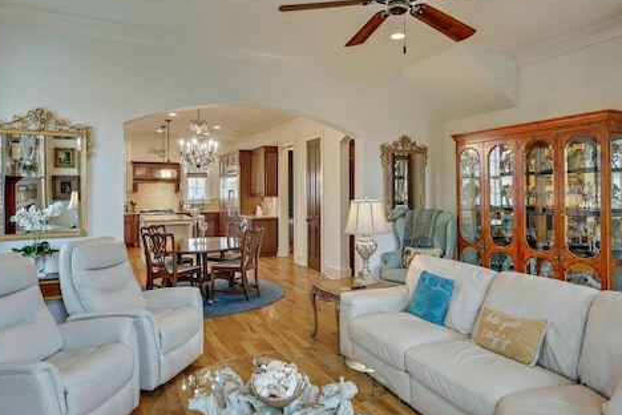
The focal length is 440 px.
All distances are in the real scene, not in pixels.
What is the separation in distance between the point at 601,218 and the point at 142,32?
4.69 metres

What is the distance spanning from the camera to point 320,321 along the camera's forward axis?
4.81 m

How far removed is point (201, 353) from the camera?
143 inches

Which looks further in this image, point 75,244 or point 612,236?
point 612,236

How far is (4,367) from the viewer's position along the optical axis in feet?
7.08

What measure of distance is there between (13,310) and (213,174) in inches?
401

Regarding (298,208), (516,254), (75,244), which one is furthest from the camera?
(298,208)

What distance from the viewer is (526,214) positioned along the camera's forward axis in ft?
15.2

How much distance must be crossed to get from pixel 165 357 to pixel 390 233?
3.37 m

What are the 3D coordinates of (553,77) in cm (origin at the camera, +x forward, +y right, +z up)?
(465, 264, 141)

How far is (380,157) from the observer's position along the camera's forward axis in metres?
5.73

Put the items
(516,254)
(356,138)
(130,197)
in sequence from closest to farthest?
(516,254) → (356,138) → (130,197)

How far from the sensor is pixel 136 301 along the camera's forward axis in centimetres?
351

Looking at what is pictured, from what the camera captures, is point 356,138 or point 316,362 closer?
point 316,362

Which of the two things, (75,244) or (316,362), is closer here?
(316,362)

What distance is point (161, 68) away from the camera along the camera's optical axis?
451 centimetres

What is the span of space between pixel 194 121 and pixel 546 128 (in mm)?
6819

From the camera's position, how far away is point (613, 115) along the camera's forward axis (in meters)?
3.80

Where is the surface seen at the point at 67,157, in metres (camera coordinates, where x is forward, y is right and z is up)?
(4.14, -2.27, 0.47)

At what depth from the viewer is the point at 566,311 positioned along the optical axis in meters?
2.39

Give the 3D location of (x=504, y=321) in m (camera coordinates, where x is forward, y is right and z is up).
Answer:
(2.60, 1.16, -0.68)

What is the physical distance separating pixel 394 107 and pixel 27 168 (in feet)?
13.7

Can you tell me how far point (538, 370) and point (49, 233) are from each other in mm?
4050
